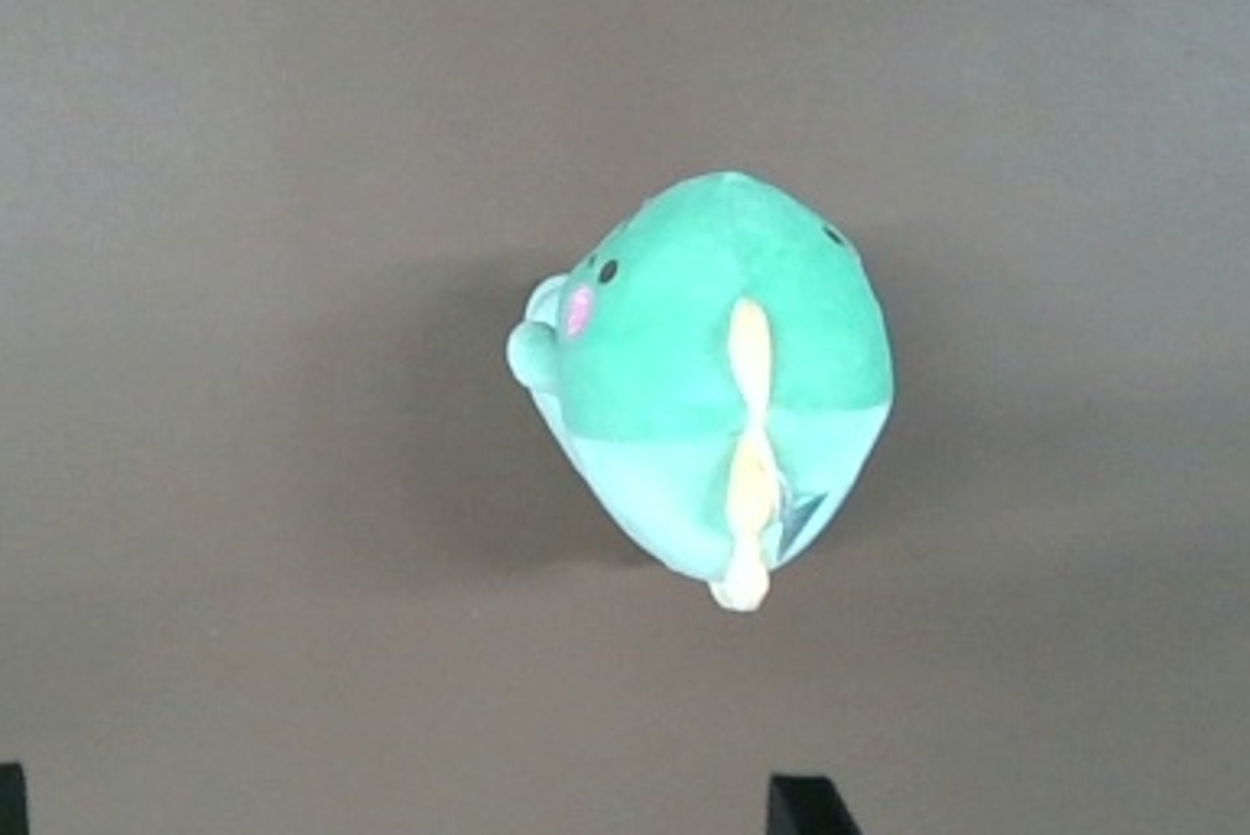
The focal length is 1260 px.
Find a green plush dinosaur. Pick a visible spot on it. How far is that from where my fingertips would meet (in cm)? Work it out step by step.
Where the fingertips would meet: at (409, 803), depth ≈ 16.4 cm
Green plush dinosaur: at (702, 365), depth ≈ 36.4 cm
Ahead = object depth - fingertip depth = 36.4 - 16.4 = 20.0 cm
Right of the fingertips ≈ 7.2 cm
Down from the fingertips ≈ -5.4 cm
Distance = sqrt(ahead^2 + right^2 + down^2) = sqrt(20.0^2 + 7.2^2 + (-5.4)^2) = 21.9 cm
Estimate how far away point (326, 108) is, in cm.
53.3
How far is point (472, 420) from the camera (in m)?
0.55
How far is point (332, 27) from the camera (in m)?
0.53
